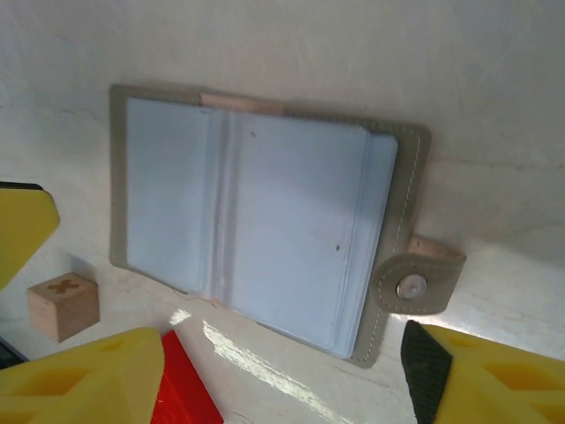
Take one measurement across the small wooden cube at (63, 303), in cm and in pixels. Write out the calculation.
Actual size ≈ 4.0 cm
Edge pixels: (53, 278), (75, 333)
Size in the image = √((75 - 53)² + (333 - 278)²) = 59 px
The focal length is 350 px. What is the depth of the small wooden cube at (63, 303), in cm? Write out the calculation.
Depth = focal length · actual size / size in the image = 350 · 4.0 / 59 = 23.7 cm
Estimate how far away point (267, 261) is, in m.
0.15
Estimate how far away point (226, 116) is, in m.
0.15
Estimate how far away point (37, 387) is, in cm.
6.7
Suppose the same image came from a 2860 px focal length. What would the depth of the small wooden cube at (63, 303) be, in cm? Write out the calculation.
Depth = focal length · actual size / size in the image = 2860 · 4.0 / 59 = 193.9 cm
